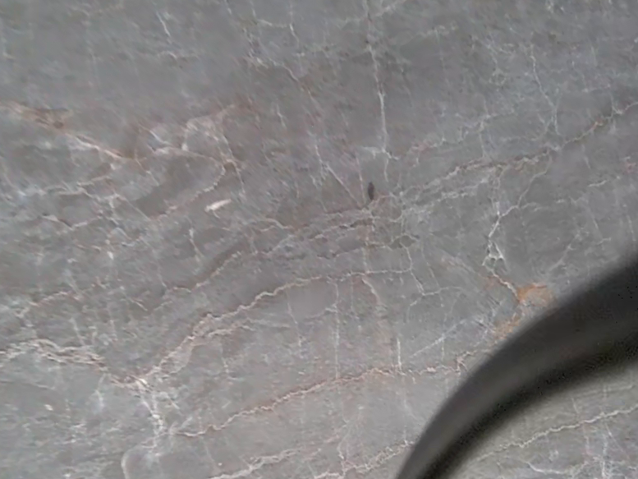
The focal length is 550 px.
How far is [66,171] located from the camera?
0.195 m

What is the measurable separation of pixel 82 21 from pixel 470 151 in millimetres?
147

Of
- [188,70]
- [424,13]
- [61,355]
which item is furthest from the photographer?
[424,13]

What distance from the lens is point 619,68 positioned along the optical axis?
0.247 metres

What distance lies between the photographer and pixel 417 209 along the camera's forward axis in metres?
0.218

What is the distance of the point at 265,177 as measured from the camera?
0.208 meters

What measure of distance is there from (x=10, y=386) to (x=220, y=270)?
7.6cm

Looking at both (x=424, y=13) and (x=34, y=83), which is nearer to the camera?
(x=34, y=83)

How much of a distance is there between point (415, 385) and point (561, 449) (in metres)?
0.070

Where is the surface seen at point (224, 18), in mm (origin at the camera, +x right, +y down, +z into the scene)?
(-33, -72, 214)

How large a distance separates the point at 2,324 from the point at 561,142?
22.2 centimetres

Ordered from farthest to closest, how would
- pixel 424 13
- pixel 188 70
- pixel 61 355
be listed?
pixel 424 13 > pixel 188 70 > pixel 61 355

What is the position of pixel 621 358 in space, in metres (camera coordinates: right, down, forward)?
(0.033, 0.012, 0.057)

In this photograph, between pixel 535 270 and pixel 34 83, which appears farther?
pixel 535 270

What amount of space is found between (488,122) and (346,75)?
0.060m

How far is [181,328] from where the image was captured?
0.194 meters

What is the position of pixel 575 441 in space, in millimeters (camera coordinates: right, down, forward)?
(108, 79, 217)

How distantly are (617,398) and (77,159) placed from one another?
0.750 ft

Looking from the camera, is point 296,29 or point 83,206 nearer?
point 83,206

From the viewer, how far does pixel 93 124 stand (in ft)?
0.654

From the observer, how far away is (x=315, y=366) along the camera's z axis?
20.1 cm

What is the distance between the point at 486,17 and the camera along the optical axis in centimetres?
23.7

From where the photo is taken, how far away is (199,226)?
0.658 ft
